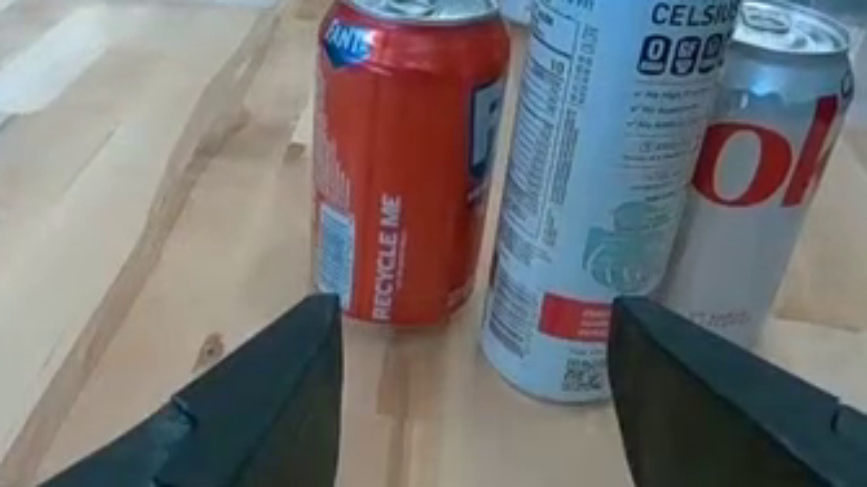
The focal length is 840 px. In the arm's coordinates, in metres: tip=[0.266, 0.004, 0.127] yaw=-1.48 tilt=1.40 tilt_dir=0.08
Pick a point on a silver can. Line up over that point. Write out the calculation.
Silver can: pixel (790, 86)
Spot straight below the gripper: below the picture
Offset right in the picture: about 0.112 m
Offset up in the picture: about 0.156 m
Picture right, in the arm's axes = (cos(yaw), sin(yaw)) = (cos(-1.48), sin(-1.48)) = (0.091, -0.996)
Picture up, in the arm's axes = (-sin(yaw), cos(yaw)) = (0.996, 0.091)
Move = offset right * picture right + offset up * picture up = 0.112 * (0.091, -0.996) + 0.156 * (0.996, 0.091) = (0.166, -0.097) m
New position = tip + move = (0.266, 0.004) + (0.166, -0.097) = (0.432, -0.093) m
Length of the move = sqrt(0.166^2 + (-0.097)^2) = 0.192 m
Lined up before moving (within 0.02 m)? 0.192 >= 0.02, so no
